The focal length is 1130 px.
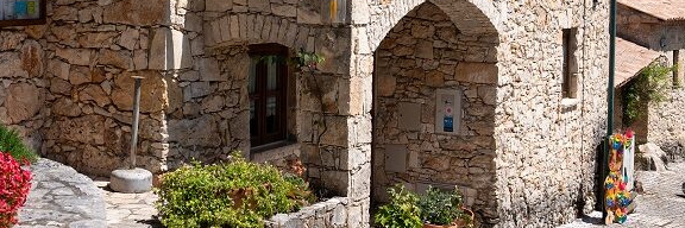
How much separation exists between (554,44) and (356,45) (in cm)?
542

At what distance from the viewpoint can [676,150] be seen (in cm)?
2324

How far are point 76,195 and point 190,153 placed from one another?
12.7 ft

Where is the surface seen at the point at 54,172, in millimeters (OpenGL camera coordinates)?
(-1998, -409, -7724)

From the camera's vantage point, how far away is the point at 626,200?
1573 centimetres

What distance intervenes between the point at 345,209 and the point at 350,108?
3.08 ft

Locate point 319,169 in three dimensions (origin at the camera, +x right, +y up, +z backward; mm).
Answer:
(-214, -505, -10324)

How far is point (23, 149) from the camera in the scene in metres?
7.71

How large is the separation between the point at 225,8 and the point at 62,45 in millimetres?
1667

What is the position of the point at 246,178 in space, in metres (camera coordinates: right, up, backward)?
(-0.78, -0.53, -9.19)

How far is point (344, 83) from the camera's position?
32.8ft

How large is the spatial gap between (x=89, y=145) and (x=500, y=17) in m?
4.89

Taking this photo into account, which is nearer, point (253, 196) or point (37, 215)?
point (37, 215)

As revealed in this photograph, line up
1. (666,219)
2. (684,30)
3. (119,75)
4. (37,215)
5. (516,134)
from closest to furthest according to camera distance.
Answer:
(37,215)
(119,75)
(516,134)
(666,219)
(684,30)

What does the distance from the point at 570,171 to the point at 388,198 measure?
9.81 ft

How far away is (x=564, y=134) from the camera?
15251 mm

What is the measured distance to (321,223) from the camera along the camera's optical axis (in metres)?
9.84

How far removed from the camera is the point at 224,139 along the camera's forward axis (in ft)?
37.0

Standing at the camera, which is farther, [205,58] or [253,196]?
[205,58]

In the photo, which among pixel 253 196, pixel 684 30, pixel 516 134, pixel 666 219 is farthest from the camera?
pixel 684 30

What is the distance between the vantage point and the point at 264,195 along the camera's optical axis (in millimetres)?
9186

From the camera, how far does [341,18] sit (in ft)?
32.5
